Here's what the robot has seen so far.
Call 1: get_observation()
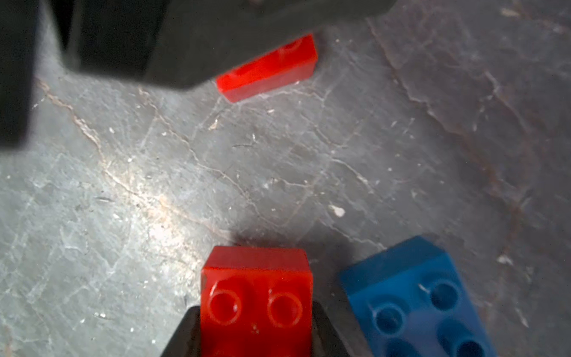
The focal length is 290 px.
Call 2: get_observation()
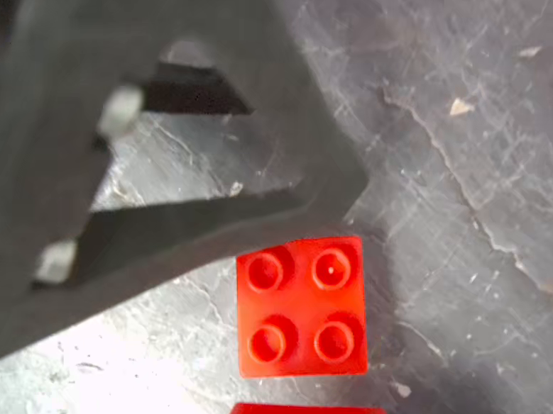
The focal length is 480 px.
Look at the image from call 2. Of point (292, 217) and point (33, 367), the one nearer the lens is point (292, 217).
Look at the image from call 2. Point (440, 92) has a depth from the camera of 140mm.
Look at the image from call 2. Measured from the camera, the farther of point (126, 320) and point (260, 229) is point (126, 320).
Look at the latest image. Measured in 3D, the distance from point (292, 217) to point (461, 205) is 60mm.
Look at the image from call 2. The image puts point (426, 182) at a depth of 136mm.
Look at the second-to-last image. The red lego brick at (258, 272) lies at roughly 85mm from the camera.
